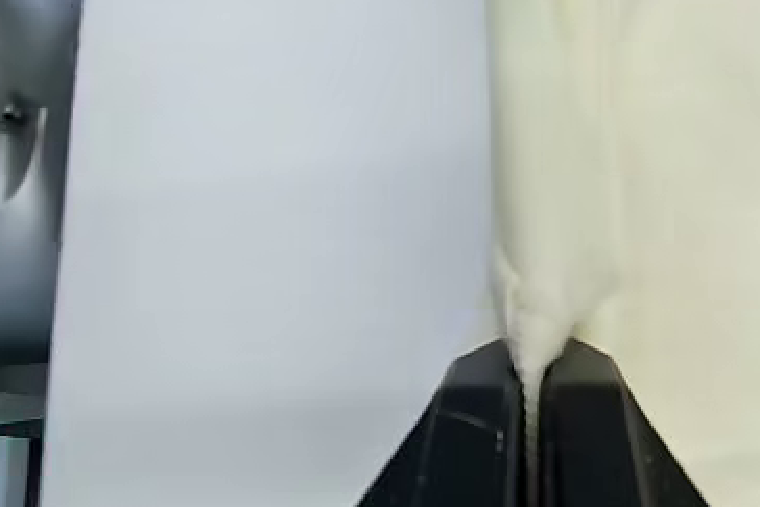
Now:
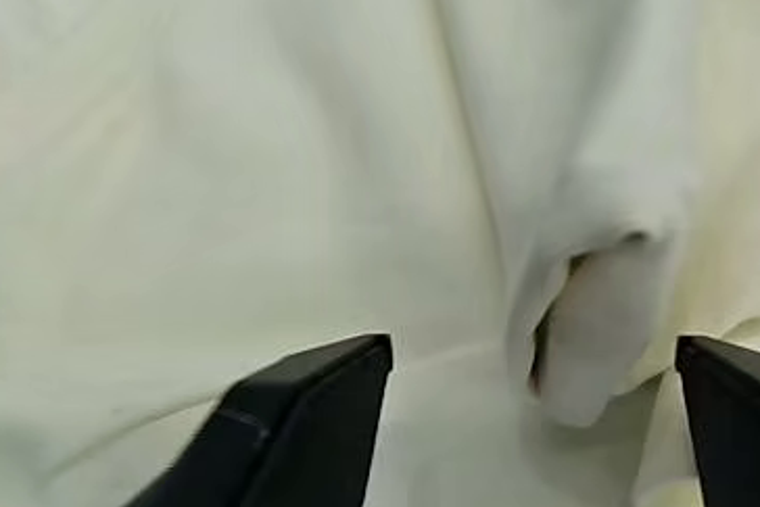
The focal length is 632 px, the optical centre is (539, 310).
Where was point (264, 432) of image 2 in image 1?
on the gripper
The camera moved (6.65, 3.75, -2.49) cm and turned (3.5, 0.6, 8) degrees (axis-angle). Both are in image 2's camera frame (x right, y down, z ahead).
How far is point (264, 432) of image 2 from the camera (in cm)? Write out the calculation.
Match in image 1: it moves with the camera, so can't triangulate
Depth ≈ 6.6 cm
